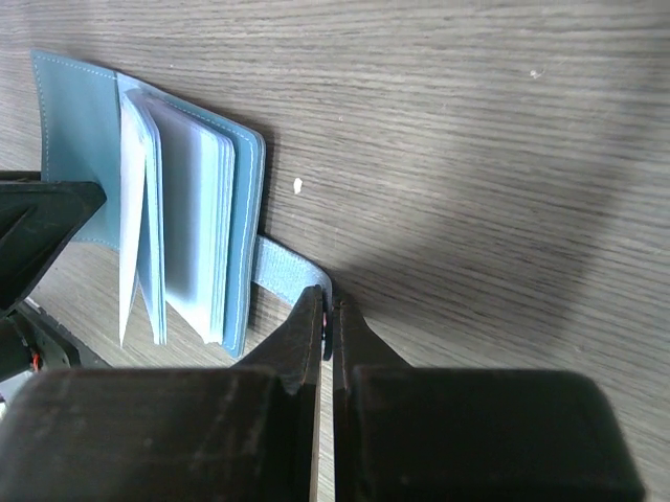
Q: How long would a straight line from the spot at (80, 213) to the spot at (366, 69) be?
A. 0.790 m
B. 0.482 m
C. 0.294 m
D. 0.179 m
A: D
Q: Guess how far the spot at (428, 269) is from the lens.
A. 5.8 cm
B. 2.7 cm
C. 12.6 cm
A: C
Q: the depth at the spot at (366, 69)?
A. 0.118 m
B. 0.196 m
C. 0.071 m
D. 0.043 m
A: A
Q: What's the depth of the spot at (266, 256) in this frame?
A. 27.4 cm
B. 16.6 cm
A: B
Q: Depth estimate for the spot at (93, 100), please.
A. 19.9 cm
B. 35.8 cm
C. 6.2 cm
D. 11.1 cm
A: A
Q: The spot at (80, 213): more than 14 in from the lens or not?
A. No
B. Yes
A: A
